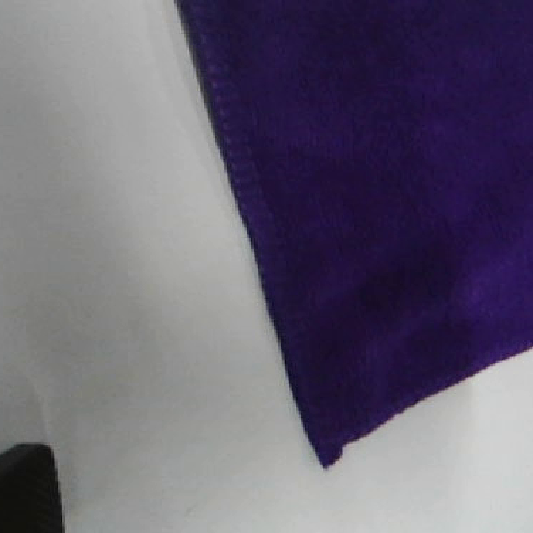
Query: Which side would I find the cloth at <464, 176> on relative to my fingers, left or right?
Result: right
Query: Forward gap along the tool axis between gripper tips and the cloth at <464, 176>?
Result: ~0.065 meters
